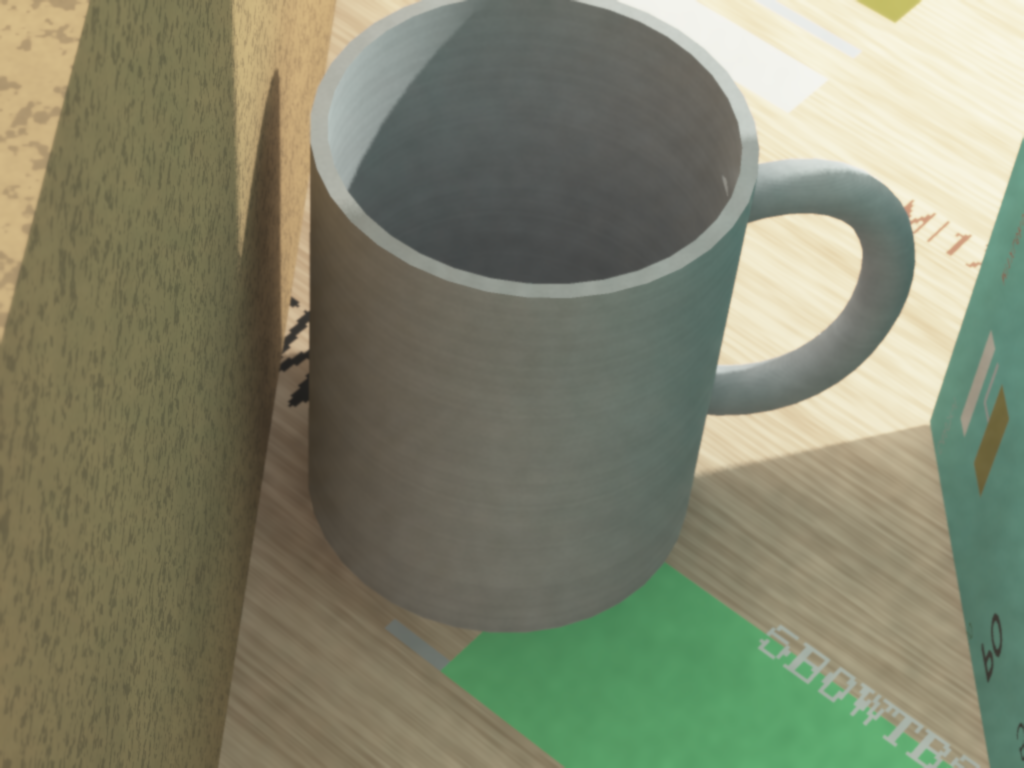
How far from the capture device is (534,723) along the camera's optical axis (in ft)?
1.405

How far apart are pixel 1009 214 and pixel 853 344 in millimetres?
39

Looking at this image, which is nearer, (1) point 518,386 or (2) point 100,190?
(2) point 100,190

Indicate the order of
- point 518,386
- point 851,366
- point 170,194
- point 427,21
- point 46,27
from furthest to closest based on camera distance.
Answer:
point 851,366 → point 427,21 → point 518,386 → point 170,194 → point 46,27

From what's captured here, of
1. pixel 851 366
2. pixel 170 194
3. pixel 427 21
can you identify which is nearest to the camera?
pixel 170 194

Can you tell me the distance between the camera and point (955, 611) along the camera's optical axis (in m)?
0.452

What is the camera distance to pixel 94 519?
9.80 inches

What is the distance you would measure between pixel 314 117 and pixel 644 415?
7.6cm

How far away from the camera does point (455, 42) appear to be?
421mm

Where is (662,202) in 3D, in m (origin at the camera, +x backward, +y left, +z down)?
(-0.438, -0.029, -0.034)

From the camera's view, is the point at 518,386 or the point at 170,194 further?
the point at 518,386

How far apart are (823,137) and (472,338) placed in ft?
0.602

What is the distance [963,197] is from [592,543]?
15.3cm

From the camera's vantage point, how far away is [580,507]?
0.414 m

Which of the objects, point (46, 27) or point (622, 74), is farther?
point (622, 74)

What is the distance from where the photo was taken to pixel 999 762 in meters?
0.422

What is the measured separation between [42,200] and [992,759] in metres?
0.272

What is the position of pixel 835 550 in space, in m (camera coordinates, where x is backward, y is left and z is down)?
(-0.459, -0.064, 0.033)

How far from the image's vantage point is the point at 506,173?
450 mm

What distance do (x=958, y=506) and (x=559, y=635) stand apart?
0.275 feet

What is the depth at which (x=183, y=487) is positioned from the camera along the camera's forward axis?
0.328 meters

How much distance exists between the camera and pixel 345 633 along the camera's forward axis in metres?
0.438

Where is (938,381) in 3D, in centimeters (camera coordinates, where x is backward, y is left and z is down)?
(-49.0, -9.0, -0.1)
